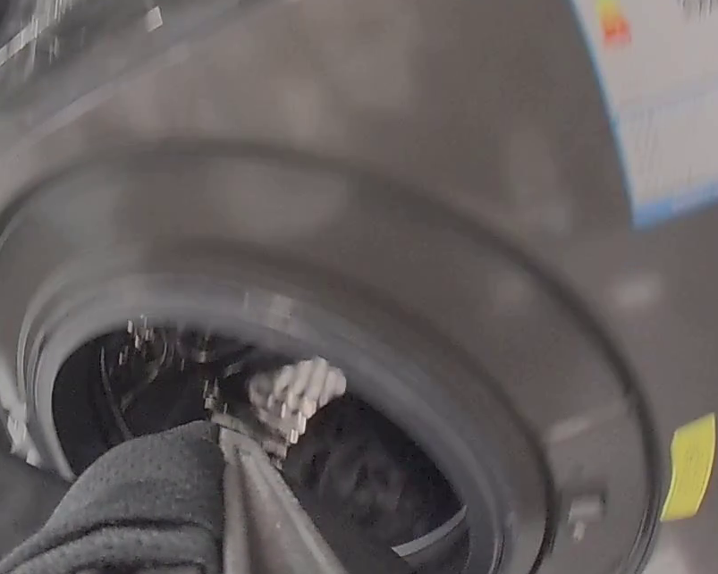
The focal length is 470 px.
**Need depth of the spot at pixel (486, 492) from the camera. Answer in m.**
0.216

**Need depth of the spot at pixel (360, 197) from the camera. Answer in m.**
0.166

**Need depth of the spot at pixel (430, 511) from the camera. Answer in m.**
0.361

**Need depth of the spot at pixel (559, 4) from the camera. Answer in m.**
0.124

**Need depth of the spot at pixel (237, 246) from the camera. Answer in m.**
0.190

**Need depth of the spot at pixel (215, 29) from the camera. Answer in m.**
0.140

**Tell me if the spot at pixel (452, 350) is beyond 0.3 metres from the camera.**
No

**What is the direct line distance between the spot at pixel (215, 29) and the spot at pixel (559, 4), in m?**
0.113

